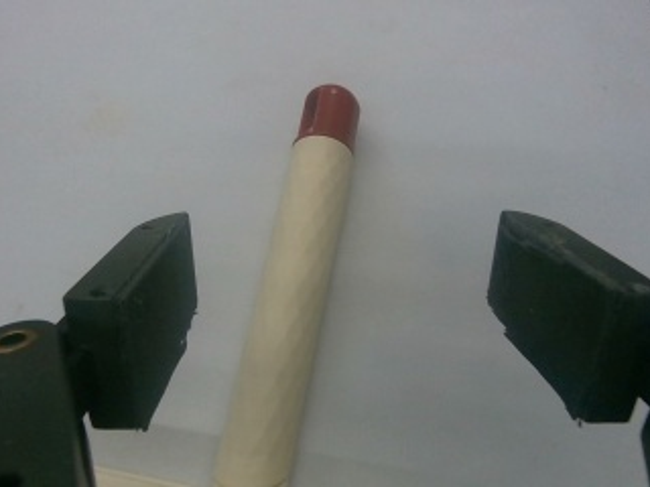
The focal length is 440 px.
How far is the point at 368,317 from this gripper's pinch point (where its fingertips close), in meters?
0.041

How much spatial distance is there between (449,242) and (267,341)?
0.075 metres

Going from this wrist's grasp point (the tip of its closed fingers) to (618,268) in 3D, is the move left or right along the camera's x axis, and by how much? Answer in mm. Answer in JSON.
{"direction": "right", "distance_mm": 43}

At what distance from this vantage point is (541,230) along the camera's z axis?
0.290 ft

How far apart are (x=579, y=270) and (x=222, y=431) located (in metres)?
0.108

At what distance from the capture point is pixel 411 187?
0.174 meters

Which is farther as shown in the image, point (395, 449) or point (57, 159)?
point (57, 159)

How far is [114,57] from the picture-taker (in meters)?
0.229

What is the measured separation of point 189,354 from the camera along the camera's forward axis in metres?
0.146

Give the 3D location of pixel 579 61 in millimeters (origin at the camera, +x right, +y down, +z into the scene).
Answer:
(115, -82, 202)

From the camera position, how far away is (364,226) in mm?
166

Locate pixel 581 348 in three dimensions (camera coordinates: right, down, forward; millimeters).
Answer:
(42, 17, 73)

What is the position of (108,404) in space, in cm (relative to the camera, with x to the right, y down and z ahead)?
(-3.4, 2.6, 6.9)

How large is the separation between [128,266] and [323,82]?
6.23 inches

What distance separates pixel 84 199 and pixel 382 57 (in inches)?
5.93

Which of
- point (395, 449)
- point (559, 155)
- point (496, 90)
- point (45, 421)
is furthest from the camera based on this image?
point (496, 90)

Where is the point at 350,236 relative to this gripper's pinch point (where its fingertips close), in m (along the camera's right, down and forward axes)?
(0.004, -0.009, 0.052)

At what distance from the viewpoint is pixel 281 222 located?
6.12 inches

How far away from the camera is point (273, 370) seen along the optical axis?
0.424 ft

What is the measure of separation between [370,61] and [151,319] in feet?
0.581

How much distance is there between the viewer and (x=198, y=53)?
226mm

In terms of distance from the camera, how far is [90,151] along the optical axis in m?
0.196

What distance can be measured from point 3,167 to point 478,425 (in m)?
0.220

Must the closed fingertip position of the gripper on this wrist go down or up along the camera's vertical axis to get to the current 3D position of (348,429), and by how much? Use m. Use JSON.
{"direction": "down", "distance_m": 0.049}

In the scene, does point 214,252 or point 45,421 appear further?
point 214,252

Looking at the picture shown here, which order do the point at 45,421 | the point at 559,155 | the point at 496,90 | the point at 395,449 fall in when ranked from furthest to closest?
the point at 496,90
the point at 559,155
the point at 395,449
the point at 45,421

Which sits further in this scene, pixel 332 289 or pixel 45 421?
pixel 332 289
